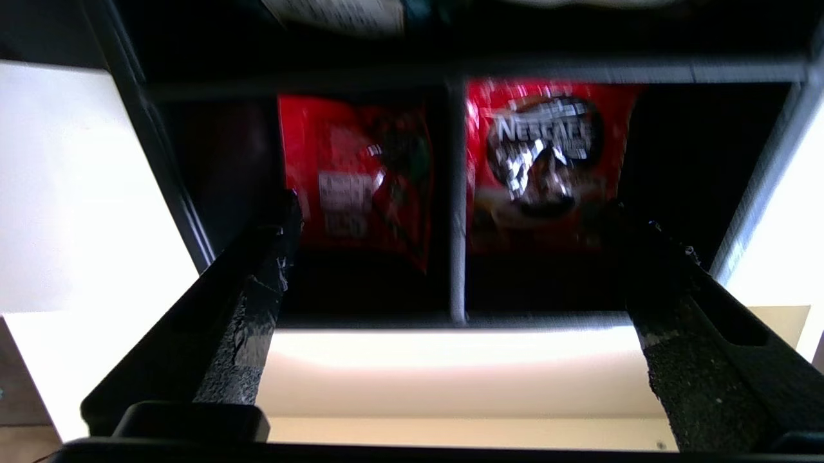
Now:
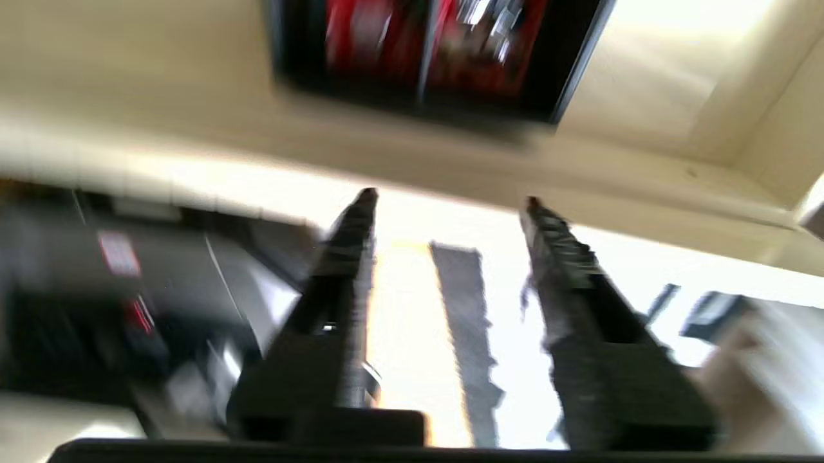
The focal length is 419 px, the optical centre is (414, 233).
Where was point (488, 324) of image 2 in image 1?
out of view
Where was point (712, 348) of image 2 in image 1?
out of view
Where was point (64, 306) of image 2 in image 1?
out of view
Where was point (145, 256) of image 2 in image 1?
out of view
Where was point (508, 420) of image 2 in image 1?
out of view
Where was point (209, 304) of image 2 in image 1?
out of view
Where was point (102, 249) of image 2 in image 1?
out of view
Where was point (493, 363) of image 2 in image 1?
out of view
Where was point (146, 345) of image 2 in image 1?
out of view
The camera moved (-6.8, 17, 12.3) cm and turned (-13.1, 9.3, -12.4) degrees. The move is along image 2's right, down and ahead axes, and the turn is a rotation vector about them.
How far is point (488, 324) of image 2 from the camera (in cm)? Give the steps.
In image 1: out of view, so can't triangulate
Depth by eye ≈ 78.9 cm
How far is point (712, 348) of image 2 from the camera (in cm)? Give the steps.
In image 1: out of view, so can't triangulate
Depth by eye ≈ 80.8 cm
